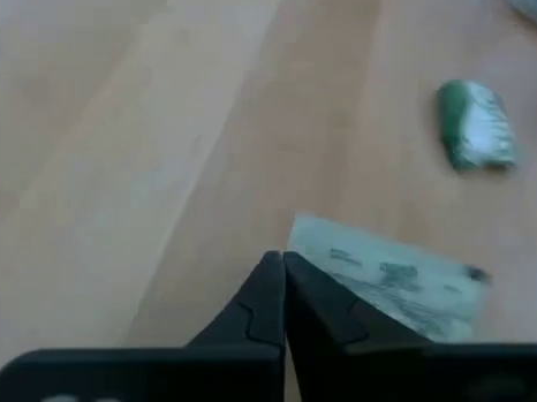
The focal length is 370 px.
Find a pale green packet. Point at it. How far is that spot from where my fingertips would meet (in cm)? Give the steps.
Where the fingertips would meet: at (278, 263), depth ≈ 11.0 cm
Pale green packet: at (421, 287), depth ≈ 11.4 cm
Ahead = object depth - fingertip depth = 11.4 - 11.0 = 0.4 cm
Right of the fingertips ≈ 4.4 cm
Down from the fingertips ≈ 0.8 cm
Distance = √(ahead² + right² + down²) = √(0.4² + 4.4² + 0.8²) = 4.5 cm
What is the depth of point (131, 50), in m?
0.14
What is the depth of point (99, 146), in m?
0.12
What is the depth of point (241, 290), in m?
0.08
